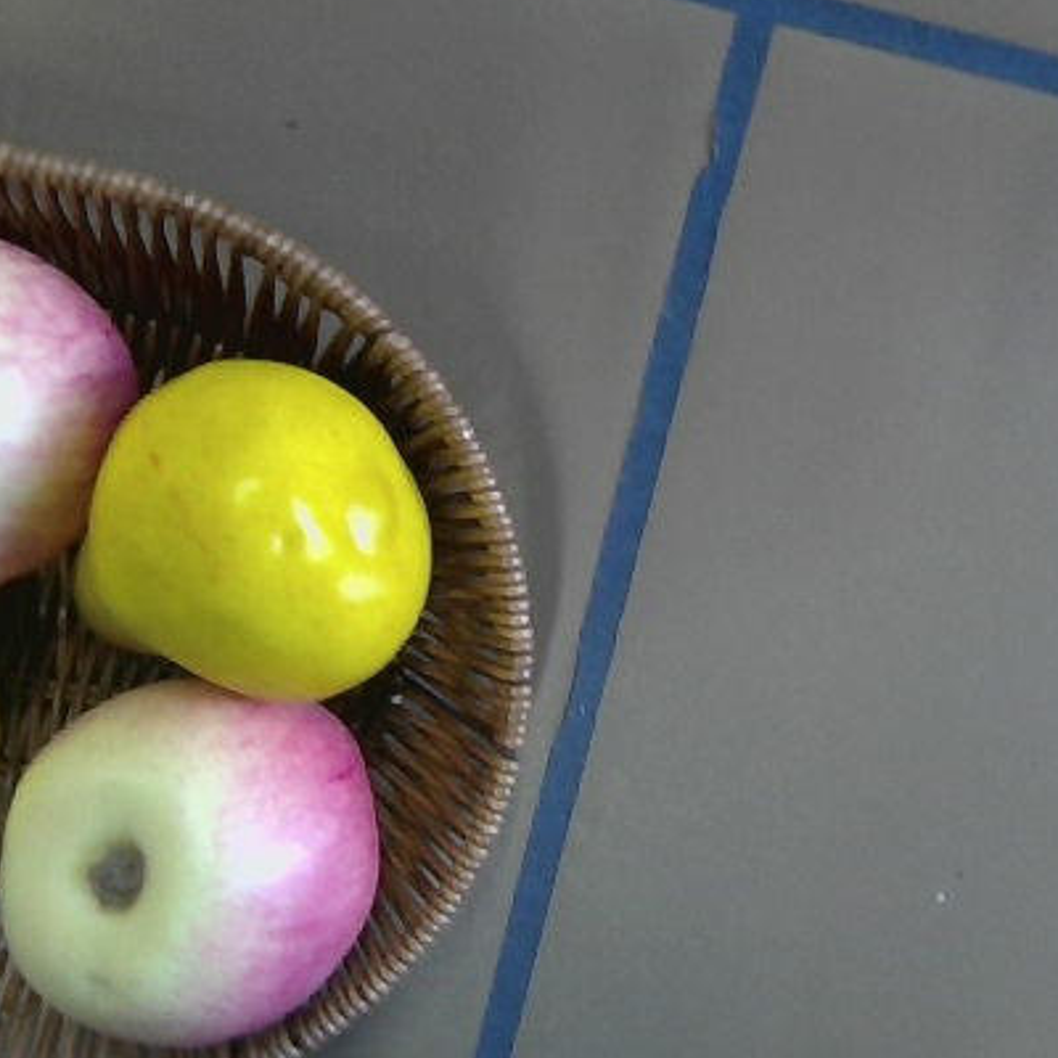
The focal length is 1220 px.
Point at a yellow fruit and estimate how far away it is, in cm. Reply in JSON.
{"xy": [257, 543], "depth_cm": 24.5}
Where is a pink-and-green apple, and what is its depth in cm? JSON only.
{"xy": [186, 882], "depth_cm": 25.2}
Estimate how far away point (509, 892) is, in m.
0.34
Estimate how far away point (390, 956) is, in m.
0.30
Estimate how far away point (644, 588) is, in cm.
33.1
